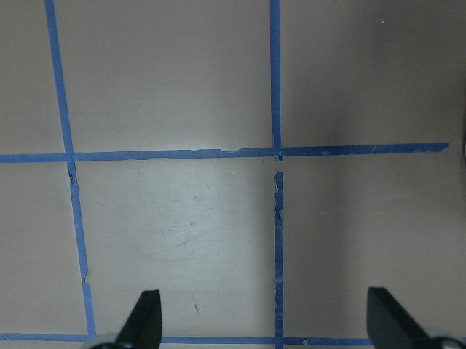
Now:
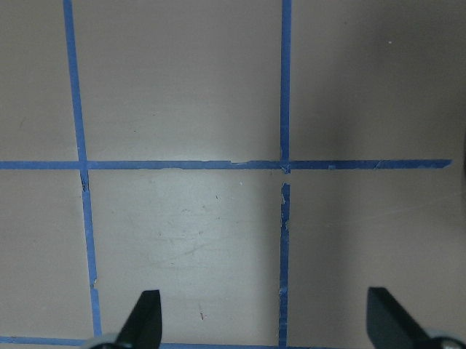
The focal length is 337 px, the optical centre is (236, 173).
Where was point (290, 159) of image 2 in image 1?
[282, 146]
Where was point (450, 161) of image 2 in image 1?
[448, 143]
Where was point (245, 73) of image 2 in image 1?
[234, 58]
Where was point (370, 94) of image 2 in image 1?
[364, 76]
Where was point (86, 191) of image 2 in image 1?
[74, 184]
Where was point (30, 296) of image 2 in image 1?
[22, 292]
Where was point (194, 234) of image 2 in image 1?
[186, 225]
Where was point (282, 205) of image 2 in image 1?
[275, 193]
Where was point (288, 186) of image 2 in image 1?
[281, 174]
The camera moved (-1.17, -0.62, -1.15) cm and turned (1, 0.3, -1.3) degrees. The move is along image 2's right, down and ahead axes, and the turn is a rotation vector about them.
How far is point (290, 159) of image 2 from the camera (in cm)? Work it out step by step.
Same point in image 1: (282, 146)
Lens distortion: small
Without the rotation = (282, 146) rotated by (-1, -0.3, 1.3) degrees = (281, 153)
Parallax in x = 281 - 290 = -9 px, too small to triangulate
Depth by eye ≈ 38.7 cm
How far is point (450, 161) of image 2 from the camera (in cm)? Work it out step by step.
Same point in image 1: (448, 143)
Lens distortion: small
Without the rotation = (448, 143) rotated by (-1, -0.3, 1.3) degrees = (446, 154)
Parallax in y = 154 - 161 = -7 px, too small to triangulate
Depth by eye ≈ 37.8 cm
